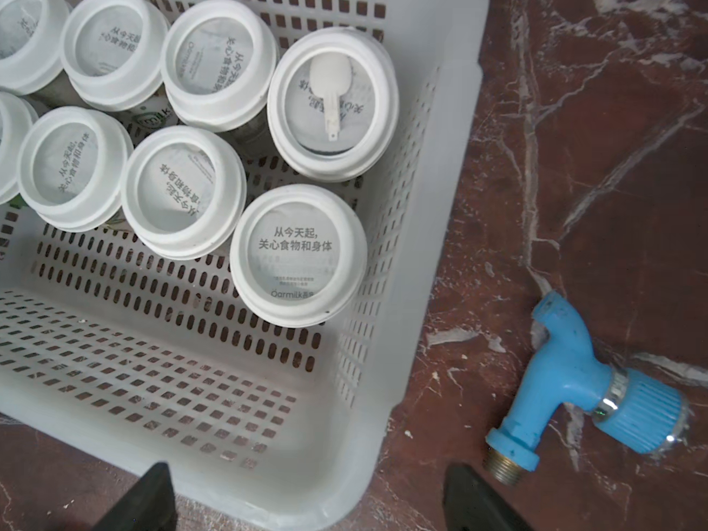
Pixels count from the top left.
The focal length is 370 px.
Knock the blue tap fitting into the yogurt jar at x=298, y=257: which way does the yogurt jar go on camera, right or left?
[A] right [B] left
[B] left
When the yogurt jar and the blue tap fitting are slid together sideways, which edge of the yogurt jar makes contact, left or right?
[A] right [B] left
[A] right
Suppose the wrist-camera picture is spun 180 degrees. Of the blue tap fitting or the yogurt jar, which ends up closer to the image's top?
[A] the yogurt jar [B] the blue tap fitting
[B] the blue tap fitting
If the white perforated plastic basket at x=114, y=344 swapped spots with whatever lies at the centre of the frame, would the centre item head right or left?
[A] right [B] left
[B] left
